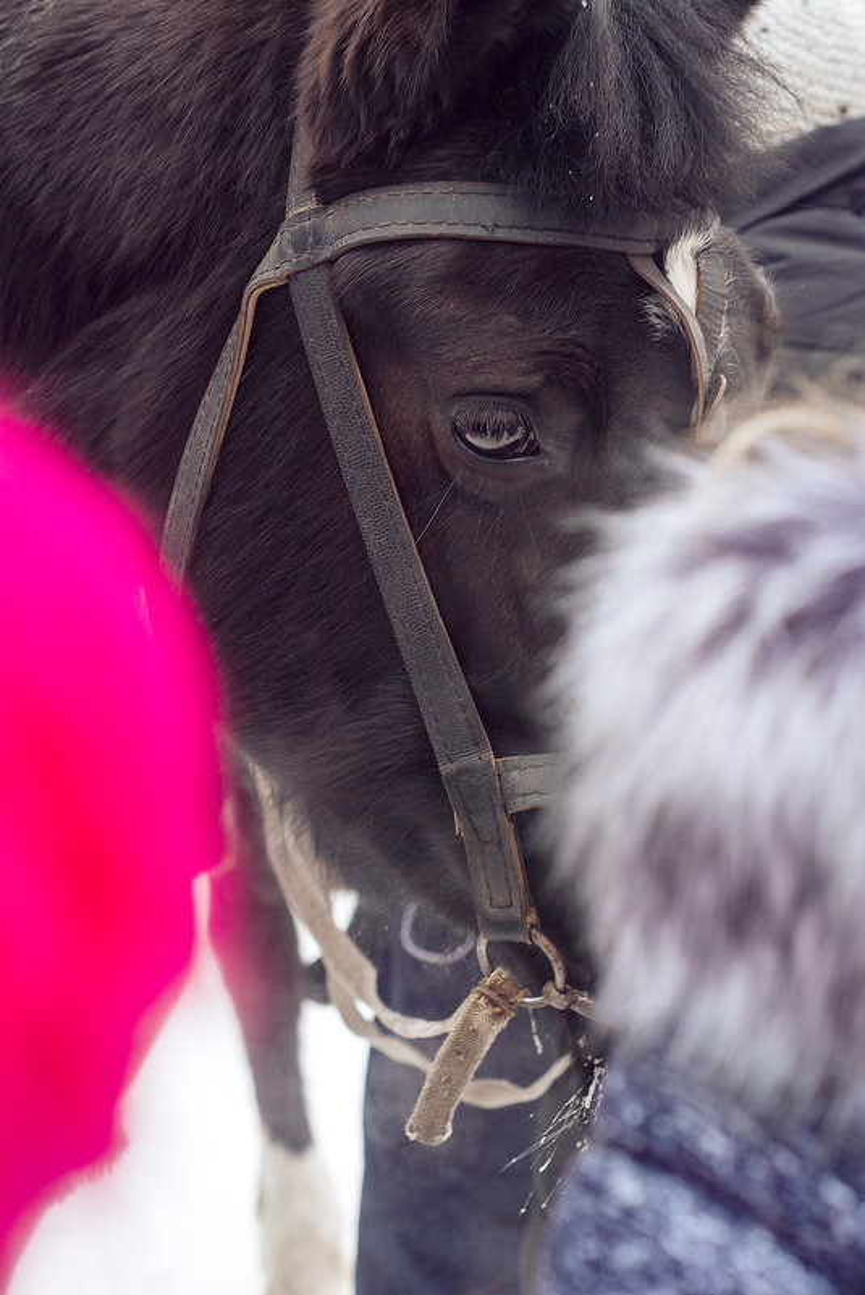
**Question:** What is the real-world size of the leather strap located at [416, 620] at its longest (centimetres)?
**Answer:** Approx. 31.1 cm

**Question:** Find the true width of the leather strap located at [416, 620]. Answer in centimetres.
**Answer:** Approx. 2.0 cm

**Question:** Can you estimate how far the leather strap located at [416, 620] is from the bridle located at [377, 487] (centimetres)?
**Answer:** Approx. 6.1 cm

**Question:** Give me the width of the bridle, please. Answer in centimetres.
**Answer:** Approx. 24.1 cm

